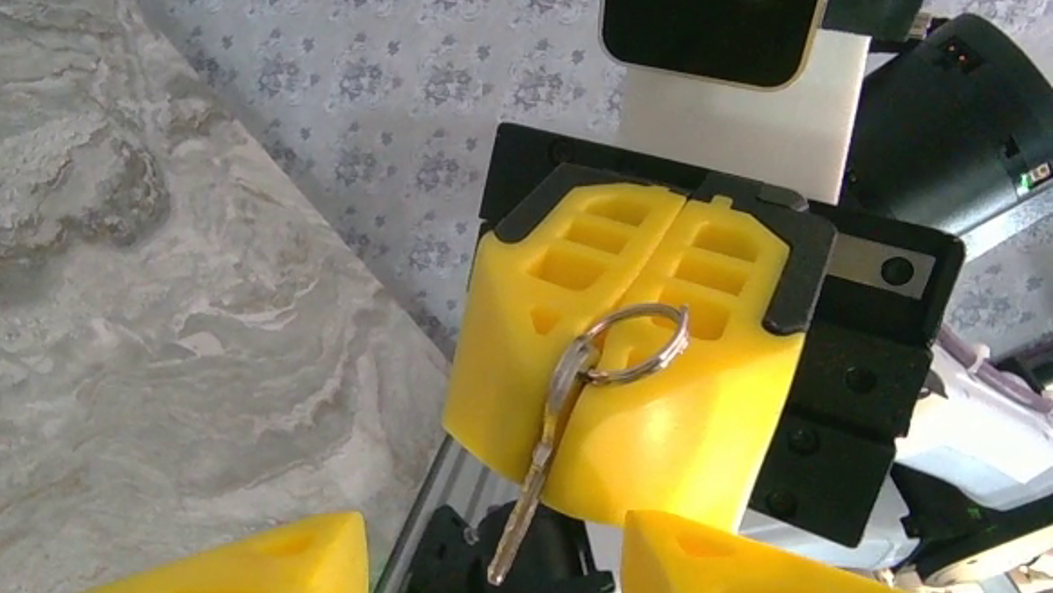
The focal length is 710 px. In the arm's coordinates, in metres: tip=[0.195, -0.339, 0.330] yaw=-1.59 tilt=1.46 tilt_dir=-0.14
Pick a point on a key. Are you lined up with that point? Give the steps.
Key: pixel (539, 454)
Where the gripper would land if lowered straight down: (493, 550)
Error right in the image ≈ -0.008 m (as if seen from straight overhead; perspective puts the point's pixel right of the landing spot)
Error up in the image ≈ 0.003 m
Image right, in the arm's axes = (cos(yaw), sin(yaw)) = (cos(-1.59), sin(-1.59)) = (-0.019, -1.000)
Image up, in the arm's axes = (-sin(yaw), cos(yaw)) = (1.000, -0.019)
Move = error right * image right + error up * image up = -0.008 * (-0.019, -1.000) + 0.003 * (1.000, -0.019) = (0.003, 0.008) m
New position = tip + move = (0.195, -0.339) + (0.003, 0.008) = (0.198, -0.331) m
Distance to move = sqrt(0.003^2 + 0.008^2) = 0.009 m
Lined up (within 0.02 m)? 0.009 < 0.02, so yes
